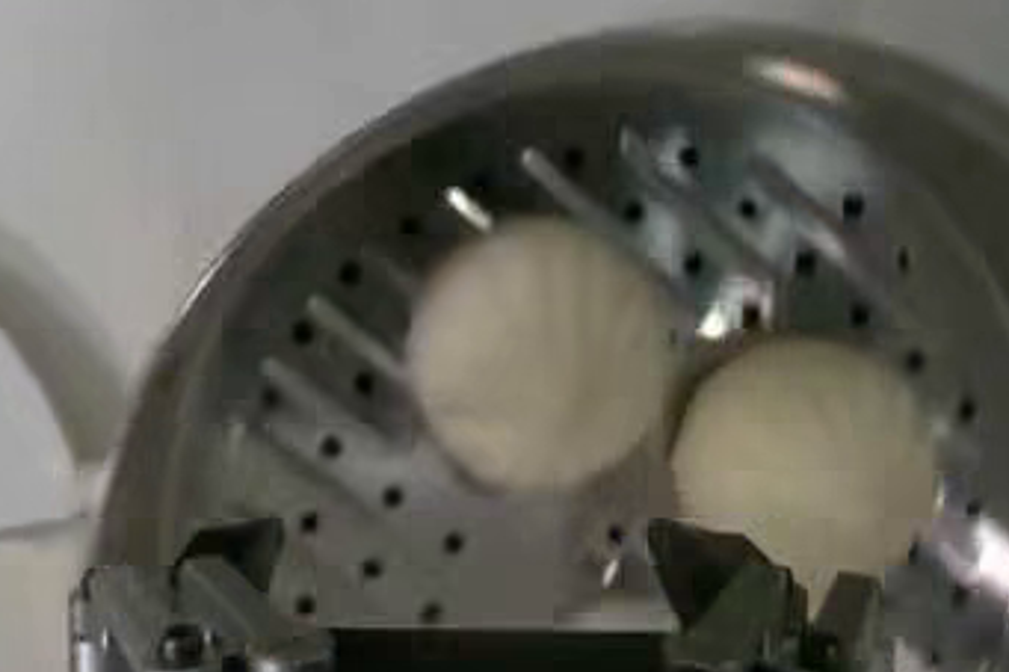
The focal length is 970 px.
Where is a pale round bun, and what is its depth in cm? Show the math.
Pixel: (540, 356)
Opposite edges: (445, 448), (631, 262)
Span in the image = sqrt((631 - 445)^2 + (448 - 262)^2) = 263 px
Real span: about 7.3 cm
Distance = focal length * real span / span in the image = 970 * 7.3 / 263 = 26.9 cm
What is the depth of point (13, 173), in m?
0.422
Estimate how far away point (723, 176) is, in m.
0.293
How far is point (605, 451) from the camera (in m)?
0.263
